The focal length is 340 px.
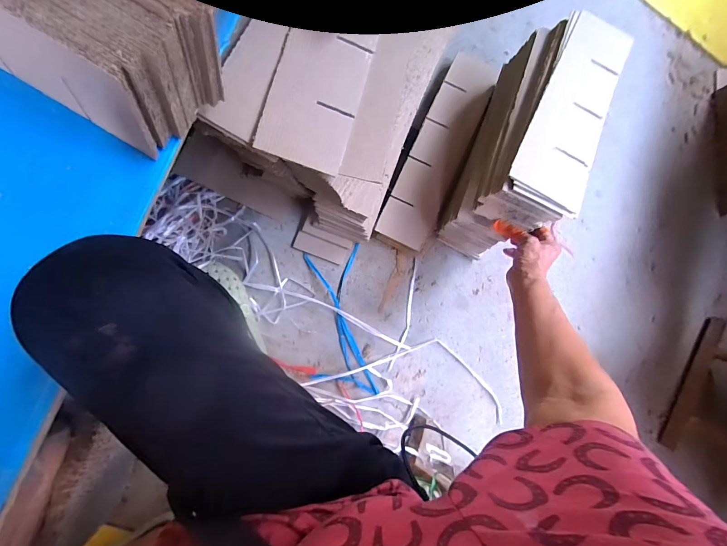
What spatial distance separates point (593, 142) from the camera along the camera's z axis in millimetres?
531

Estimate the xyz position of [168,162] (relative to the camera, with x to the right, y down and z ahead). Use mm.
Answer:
(-214, -121, 372)

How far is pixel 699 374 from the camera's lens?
782 millimetres

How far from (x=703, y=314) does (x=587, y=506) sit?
2.960 ft

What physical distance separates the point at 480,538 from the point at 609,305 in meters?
0.740

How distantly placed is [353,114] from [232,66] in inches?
5.94

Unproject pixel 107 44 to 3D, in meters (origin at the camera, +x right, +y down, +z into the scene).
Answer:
(-0.208, -0.185, 0.275)

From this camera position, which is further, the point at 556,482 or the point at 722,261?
the point at 722,261

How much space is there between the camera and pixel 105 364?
207 millimetres

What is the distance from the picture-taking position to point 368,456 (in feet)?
1.123

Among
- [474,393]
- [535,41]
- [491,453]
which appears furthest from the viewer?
[474,393]

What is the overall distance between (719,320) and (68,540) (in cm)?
130.1

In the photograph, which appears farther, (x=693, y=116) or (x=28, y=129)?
(x=693, y=116)

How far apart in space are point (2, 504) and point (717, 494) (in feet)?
4.223

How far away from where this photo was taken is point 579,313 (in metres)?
0.750

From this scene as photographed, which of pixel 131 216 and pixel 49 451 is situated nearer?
pixel 131 216

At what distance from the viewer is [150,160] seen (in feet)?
1.195

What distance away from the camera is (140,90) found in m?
0.298

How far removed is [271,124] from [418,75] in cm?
31.8

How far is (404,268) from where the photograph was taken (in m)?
0.698

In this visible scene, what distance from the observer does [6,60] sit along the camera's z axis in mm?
339

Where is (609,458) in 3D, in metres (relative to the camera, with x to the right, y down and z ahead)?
(0.163, 0.123, 0.225)

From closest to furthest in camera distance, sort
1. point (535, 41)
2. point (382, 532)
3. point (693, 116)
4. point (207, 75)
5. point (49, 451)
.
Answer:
point (382, 532) → point (207, 75) → point (49, 451) → point (535, 41) → point (693, 116)
